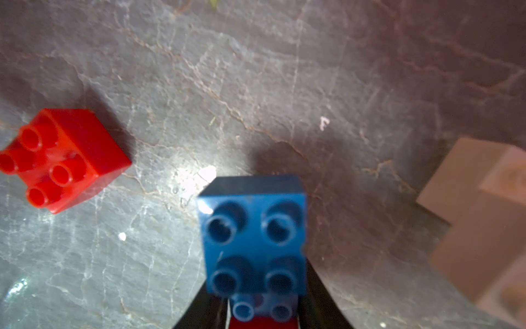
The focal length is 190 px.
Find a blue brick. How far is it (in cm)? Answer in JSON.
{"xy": [243, 303], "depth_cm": 6.7}
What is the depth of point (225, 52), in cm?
8.0
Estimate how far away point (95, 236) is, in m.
0.11
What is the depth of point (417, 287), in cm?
9.8
